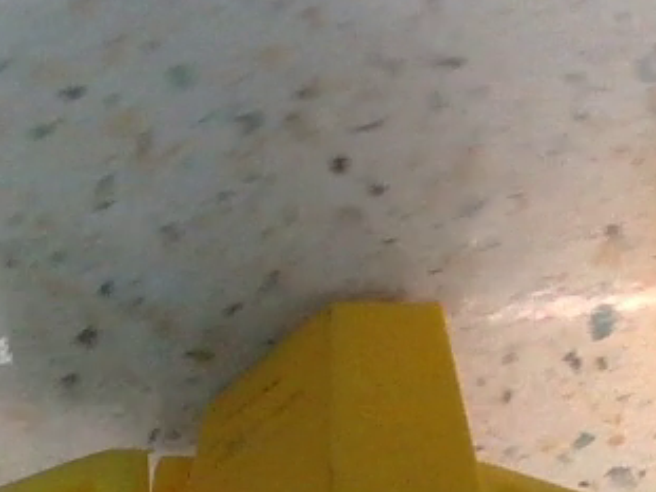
**What's the z-distance of the yellow lego at column 336, row 455 from the camera? Roughly is fine. Answer in a sentence.**
The yellow lego at column 336, row 455 sits 0.08 metres from the camera.

**What's the z-distance of pixel column 532, row 91 from the camera? Roughly is fine. Answer in a sentence.**
Pixel column 532, row 91 sits 0.09 metres from the camera.

**What's the z-distance of pixel column 363, row 334 from the camera? Roughly is fine. Answer in a sentence.**
Pixel column 363, row 334 sits 0.09 metres from the camera.

**What's the z-distance of pixel column 275, row 450 from the camera? Roughly is fine. Answer in a sentence.**
Pixel column 275, row 450 sits 0.09 metres from the camera.

**What's the z-distance of pixel column 517, row 288 from the camera? Roughly is fine. Answer in a sentence.**
Pixel column 517, row 288 sits 0.10 metres from the camera.

